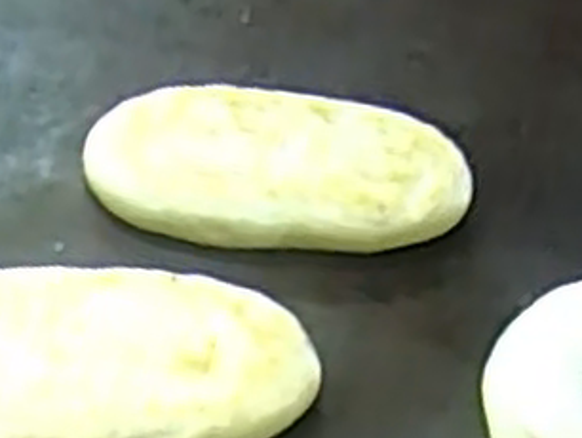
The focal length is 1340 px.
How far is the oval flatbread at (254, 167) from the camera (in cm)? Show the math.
Endpoints: (82, 160), (473, 175)
Actual size ≈ 14.8 cm
Apparent size = √((473 - 82)² + (175 - 160)²) = 391 px
Depth = focal length × actual size / apparent size = 1340 × 14.8 / 391 = 50.7 cm
